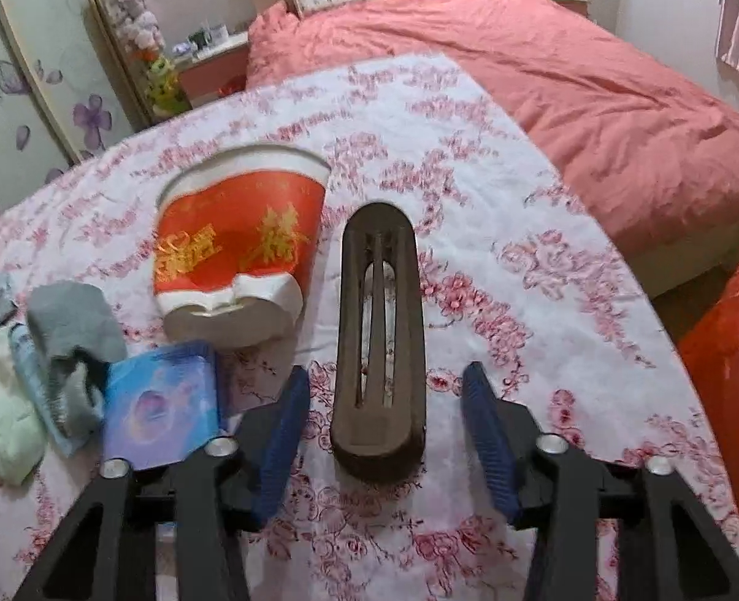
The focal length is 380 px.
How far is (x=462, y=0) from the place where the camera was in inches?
50.64

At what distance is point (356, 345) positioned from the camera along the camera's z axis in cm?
11.3

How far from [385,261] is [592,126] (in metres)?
0.73

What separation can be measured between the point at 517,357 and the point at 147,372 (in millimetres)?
138

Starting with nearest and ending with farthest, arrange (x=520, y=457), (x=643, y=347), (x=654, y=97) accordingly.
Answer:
(x=520, y=457), (x=643, y=347), (x=654, y=97)

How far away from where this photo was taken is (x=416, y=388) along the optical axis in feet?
0.34

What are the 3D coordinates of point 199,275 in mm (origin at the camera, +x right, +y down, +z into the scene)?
(-64, -9, 131)

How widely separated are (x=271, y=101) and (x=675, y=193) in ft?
2.19

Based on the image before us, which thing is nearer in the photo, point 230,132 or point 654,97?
point 230,132

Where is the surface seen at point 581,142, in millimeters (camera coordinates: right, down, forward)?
(396, -293, 582)

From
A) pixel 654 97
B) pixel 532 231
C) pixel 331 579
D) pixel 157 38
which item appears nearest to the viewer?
pixel 331 579

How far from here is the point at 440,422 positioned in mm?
123

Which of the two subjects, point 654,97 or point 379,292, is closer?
point 379,292

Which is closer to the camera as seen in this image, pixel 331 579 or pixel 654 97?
pixel 331 579

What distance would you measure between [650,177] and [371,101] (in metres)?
0.56

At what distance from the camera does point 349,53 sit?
0.97m

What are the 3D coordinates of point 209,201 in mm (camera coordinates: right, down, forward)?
(-71, -42, 151)

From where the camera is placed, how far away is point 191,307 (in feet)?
0.40

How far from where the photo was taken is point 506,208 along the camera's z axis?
173 mm

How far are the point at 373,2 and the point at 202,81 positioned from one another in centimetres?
93.2

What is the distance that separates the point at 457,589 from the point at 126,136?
2.29m

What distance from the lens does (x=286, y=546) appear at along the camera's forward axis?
0.10 m

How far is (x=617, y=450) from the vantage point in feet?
0.34
